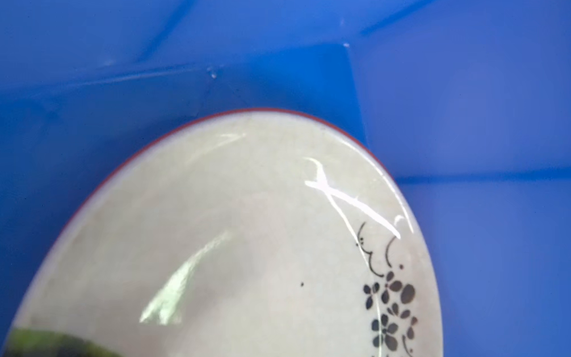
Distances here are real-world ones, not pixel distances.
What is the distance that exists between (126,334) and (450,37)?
0.13 meters

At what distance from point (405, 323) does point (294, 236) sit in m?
0.06

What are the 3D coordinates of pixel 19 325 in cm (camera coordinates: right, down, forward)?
(-5.5, 2.8, 7.7)

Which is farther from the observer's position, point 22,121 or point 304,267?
point 304,267

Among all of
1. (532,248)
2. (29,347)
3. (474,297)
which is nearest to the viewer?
(29,347)

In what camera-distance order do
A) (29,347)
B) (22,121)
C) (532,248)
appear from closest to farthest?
(29,347), (22,121), (532,248)

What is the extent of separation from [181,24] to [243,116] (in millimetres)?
30

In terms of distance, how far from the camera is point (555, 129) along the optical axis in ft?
0.38

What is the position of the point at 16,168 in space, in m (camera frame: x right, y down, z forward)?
(-0.069, -0.002, 0.098)

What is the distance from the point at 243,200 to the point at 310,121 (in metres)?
0.03

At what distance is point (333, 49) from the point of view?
0.532ft

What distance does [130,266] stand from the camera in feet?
0.32

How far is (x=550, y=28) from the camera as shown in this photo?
11.1 centimetres

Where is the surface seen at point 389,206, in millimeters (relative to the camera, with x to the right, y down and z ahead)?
(41, 10, 150)

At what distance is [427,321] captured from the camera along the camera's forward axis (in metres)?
0.16

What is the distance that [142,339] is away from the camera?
0.338 ft

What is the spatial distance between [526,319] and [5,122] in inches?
6.86

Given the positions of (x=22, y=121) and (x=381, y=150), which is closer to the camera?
(x=22, y=121)

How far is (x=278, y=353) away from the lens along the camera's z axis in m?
0.13

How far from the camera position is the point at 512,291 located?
0.14 meters

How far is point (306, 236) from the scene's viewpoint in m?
0.14

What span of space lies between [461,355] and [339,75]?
0.406 ft

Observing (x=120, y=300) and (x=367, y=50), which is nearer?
(x=120, y=300)
